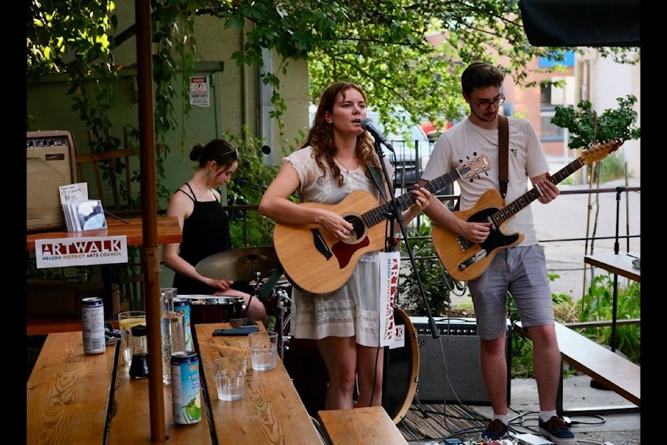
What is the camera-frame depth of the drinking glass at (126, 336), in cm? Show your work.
Edges: (123, 311), (129, 367)
Actual span across the line of sight ≈ 20.2 cm
Span in pixels = √((129 − 123)² + (367 − 311)²) = 56 px
Focal length ≈ 840 px
Distance from the camera = focal length × actual span / span in pixels = 840 × 20.2 / 56 = 303.0 cm
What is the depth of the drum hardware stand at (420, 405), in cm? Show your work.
Edges: (415, 389), (427, 418)
Actual span across the line of sight ≈ 19.4 cm
Span in pixels = √((427 − 415)² + (418 − 389)²) = 31 px
Distance from the camera = focal length × actual span / span in pixels = 840 × 19.4 / 31 = 525.7 cm
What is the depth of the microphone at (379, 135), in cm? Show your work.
Edges: (365, 117), (392, 151)
Actual span across the line of sight ≈ 18.7 cm
Span in pixels = √((392 − 365)² + (151 − 117)²) = 43 px
Distance from the camera = focal length × actual span / span in pixels = 840 × 18.7 / 43 = 365.3 cm
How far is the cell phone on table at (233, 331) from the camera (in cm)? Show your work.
Edges: (212, 334), (259, 329)
Actual span across the line of sight ≈ 18.7 cm
Span in pixels = √((259 − 212)² + (334 − 329)²) = 47 px
Distance from the camera = focal length × actual span / span in pixels = 840 × 18.7 / 47 = 334.2 cm
